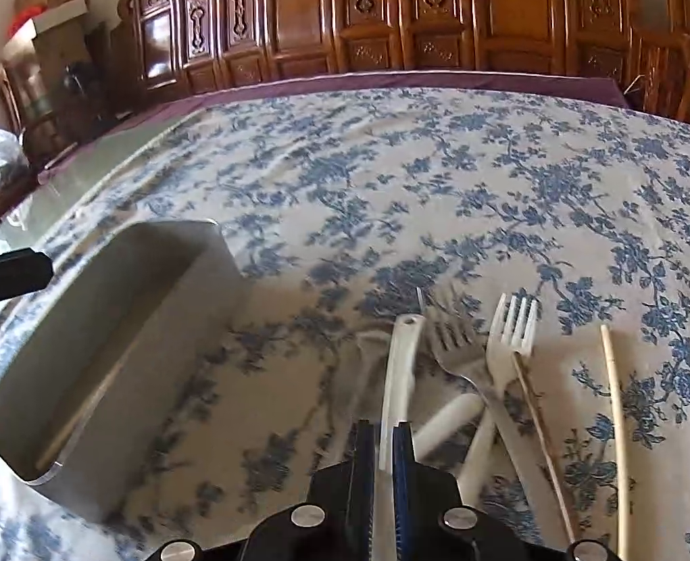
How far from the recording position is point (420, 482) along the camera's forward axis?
8.9 cm

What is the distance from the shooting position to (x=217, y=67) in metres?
1.443

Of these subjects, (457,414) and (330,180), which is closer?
(457,414)

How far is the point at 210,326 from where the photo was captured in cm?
26.5

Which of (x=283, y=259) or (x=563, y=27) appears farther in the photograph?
(x=563, y=27)

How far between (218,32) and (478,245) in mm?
1556

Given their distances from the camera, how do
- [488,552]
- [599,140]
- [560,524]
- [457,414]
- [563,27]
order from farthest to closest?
[563,27] > [599,140] > [457,414] > [560,524] > [488,552]

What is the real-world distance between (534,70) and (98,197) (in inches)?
44.57

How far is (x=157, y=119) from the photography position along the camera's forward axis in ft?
4.512

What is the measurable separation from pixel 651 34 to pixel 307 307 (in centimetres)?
100.3

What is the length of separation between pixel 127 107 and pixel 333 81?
118.6cm

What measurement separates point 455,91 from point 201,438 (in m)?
0.580

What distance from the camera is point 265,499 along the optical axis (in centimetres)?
18.2

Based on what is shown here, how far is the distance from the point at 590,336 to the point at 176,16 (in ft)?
6.131

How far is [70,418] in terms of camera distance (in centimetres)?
24.5

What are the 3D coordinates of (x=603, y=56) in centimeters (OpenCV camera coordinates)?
(70.5, -67.4, 89.6)

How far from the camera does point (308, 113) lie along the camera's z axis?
59.3 centimetres

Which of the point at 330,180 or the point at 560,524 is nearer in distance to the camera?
the point at 560,524

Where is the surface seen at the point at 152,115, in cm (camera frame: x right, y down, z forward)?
(-77.7, -67.6, 145.7)

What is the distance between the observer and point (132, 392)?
202mm

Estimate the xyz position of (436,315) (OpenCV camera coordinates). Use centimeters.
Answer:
(5.6, 2.1, 25.0)

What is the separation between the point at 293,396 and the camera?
227 mm

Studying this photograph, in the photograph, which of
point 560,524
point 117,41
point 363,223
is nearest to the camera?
point 560,524
